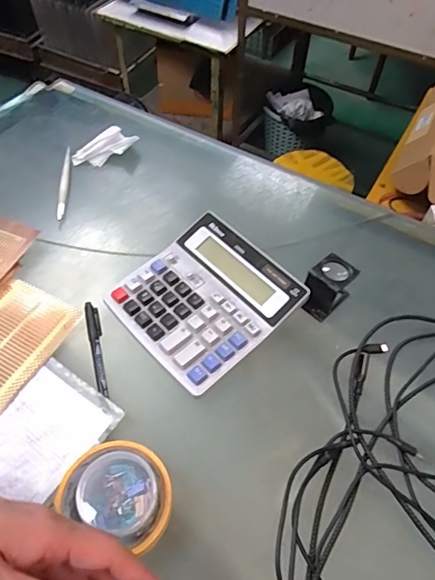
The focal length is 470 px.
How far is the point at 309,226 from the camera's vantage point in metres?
0.599

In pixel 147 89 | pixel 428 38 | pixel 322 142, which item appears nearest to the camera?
pixel 428 38

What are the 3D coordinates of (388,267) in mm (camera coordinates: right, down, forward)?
(207, -27, 565)

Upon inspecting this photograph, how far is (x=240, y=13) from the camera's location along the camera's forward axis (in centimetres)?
134.6

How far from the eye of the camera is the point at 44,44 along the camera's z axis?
83.05 inches

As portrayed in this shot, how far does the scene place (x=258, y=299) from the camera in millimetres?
493

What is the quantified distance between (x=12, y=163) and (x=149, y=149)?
0.659ft

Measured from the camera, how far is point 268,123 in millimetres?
1692

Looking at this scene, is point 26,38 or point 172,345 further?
point 26,38

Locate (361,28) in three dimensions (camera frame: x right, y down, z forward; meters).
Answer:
(0.366, -0.665, 1.184)

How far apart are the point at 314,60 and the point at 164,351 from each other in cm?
226.9

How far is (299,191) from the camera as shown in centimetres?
63.6

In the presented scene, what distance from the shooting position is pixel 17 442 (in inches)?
16.82

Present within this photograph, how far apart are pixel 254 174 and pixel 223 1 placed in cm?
103.4

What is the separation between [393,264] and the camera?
0.568m

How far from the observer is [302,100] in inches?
67.06

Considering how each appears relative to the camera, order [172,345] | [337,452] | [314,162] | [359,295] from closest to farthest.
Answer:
[337,452] < [172,345] < [359,295] < [314,162]

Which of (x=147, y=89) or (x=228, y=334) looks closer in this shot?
(x=228, y=334)

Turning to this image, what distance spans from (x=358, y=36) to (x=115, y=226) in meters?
0.977

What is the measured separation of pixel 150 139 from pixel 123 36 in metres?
1.388

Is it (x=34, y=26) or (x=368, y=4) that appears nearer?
(x=368, y=4)

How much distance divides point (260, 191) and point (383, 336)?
0.254 m

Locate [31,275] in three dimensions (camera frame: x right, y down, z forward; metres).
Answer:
(-0.221, -0.017, 0.553)
